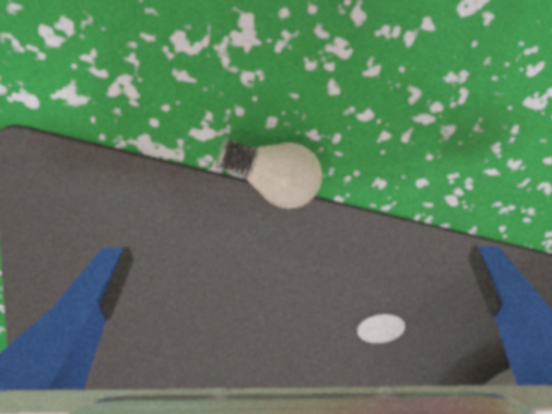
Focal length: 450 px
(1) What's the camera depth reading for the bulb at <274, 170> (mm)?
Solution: about 157 mm
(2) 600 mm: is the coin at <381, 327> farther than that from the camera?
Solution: no
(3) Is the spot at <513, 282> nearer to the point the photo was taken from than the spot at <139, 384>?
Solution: yes
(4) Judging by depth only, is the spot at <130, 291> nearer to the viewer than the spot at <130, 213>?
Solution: no
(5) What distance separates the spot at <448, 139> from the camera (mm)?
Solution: about 171 mm
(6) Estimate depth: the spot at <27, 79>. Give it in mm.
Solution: about 157 mm
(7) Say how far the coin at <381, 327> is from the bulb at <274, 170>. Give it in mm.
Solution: about 132 mm
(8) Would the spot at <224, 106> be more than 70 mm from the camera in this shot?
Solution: yes
